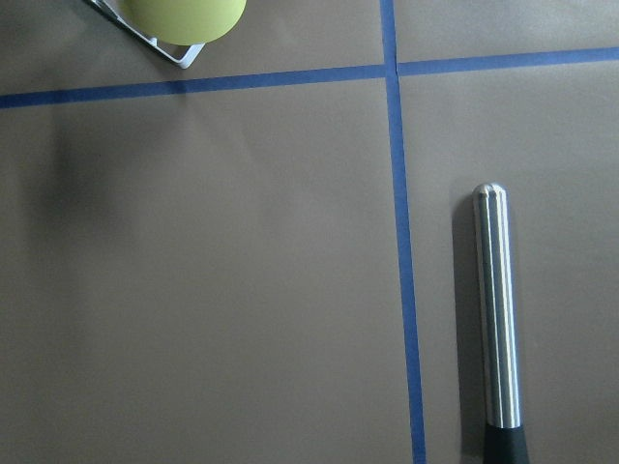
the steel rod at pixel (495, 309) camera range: 0.323 m
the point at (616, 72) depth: 0.333 m
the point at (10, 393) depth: 0.337 m
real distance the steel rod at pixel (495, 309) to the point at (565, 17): 0.223 m
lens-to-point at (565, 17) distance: 0.332 m
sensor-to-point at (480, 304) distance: 0.331 m
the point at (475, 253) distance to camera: 0.335 m
